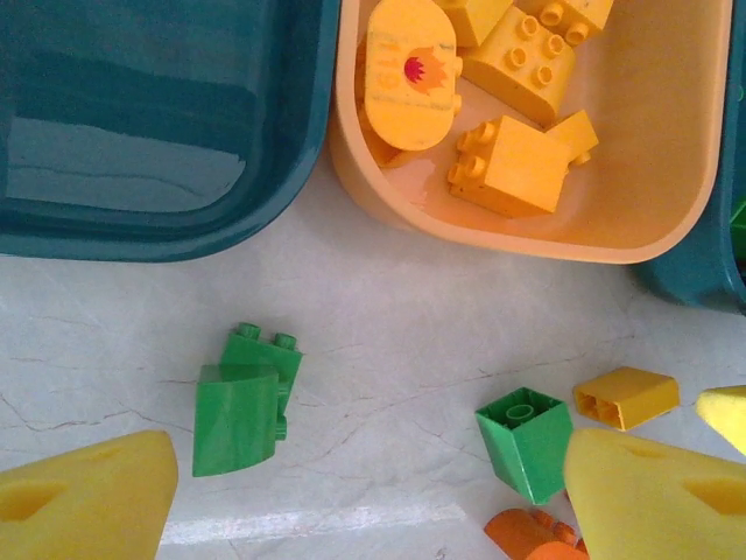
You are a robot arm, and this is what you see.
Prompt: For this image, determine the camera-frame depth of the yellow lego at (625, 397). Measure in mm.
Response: Approximately 225mm

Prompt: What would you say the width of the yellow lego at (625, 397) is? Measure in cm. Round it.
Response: Approximately 5cm

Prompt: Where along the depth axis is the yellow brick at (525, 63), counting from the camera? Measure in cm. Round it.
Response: Approximately 21cm

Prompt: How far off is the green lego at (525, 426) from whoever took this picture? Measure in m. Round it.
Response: Approximately 0.20m

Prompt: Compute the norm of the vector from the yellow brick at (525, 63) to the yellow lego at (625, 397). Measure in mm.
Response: Approximately 167mm

